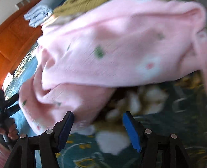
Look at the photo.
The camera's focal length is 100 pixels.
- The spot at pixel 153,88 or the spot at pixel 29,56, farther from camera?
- the spot at pixel 29,56
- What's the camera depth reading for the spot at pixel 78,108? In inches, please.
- 4.7 inches
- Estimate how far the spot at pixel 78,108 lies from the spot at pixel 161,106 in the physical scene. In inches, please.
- 4.6 inches
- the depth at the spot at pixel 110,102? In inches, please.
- 5.8 inches
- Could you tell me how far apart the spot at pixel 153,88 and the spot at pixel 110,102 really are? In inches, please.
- 2.9 inches
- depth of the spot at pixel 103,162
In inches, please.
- 3.9 inches
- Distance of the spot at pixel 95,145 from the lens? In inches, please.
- 4.7 inches
